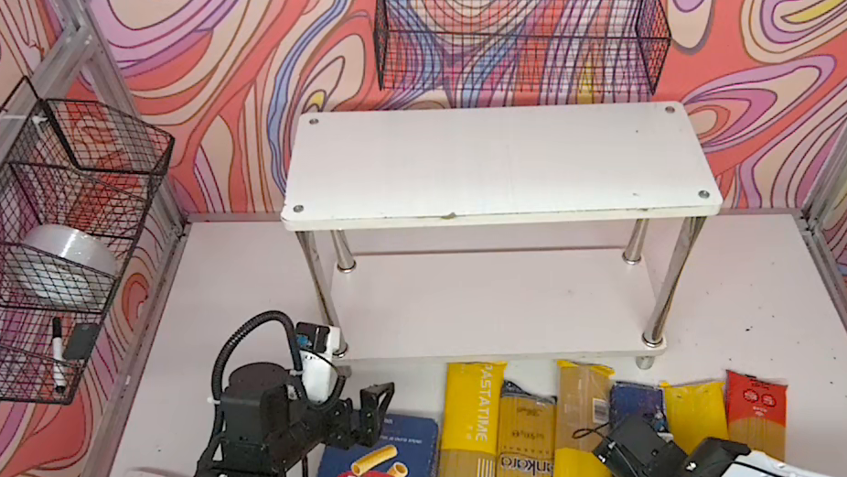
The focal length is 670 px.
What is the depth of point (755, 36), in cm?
103.0
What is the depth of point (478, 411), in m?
0.953
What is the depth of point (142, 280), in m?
1.162
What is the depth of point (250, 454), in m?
0.657
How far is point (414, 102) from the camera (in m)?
1.106
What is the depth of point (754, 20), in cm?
101.0
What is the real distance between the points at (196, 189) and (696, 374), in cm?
92.0
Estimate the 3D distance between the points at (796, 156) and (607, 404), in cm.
60.7
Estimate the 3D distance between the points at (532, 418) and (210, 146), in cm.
71.3
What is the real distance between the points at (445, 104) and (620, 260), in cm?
38.6
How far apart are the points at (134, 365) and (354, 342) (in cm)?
38.6
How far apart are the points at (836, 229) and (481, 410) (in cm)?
77.8
